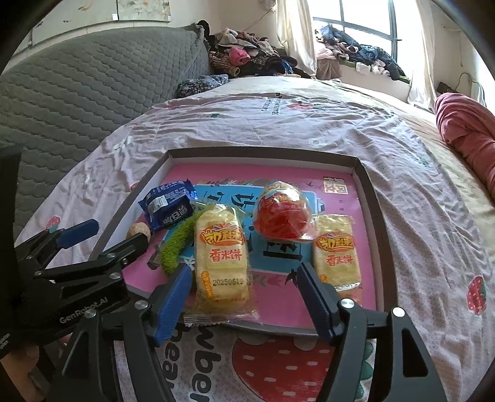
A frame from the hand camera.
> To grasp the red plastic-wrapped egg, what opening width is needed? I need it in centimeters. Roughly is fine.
5cm.
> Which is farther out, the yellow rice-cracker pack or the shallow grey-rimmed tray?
The shallow grey-rimmed tray.
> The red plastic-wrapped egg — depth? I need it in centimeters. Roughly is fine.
15cm.
